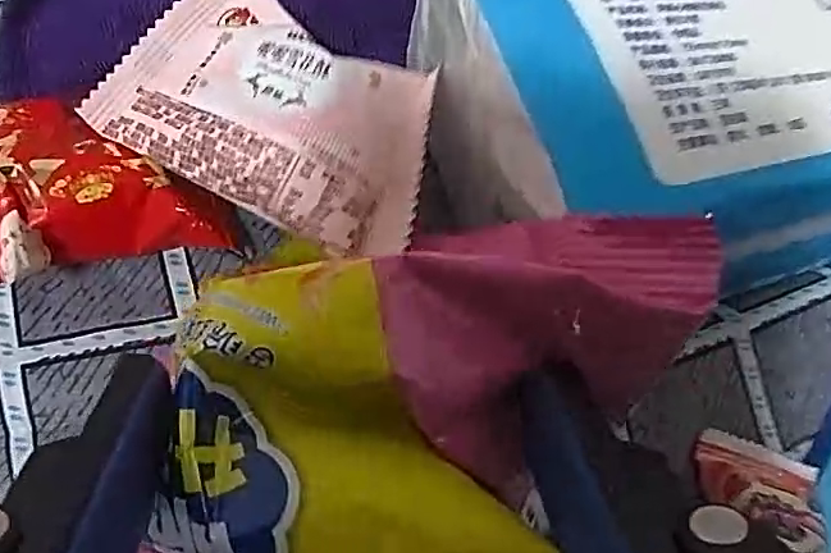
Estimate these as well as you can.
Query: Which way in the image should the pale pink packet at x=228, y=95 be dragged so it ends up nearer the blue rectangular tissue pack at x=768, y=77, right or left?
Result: right
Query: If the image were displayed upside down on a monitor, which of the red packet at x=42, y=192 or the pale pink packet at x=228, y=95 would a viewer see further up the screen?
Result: the red packet
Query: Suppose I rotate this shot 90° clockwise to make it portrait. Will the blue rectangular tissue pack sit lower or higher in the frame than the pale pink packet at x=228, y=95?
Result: lower
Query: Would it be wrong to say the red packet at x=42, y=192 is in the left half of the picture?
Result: no
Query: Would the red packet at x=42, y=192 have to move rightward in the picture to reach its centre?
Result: yes
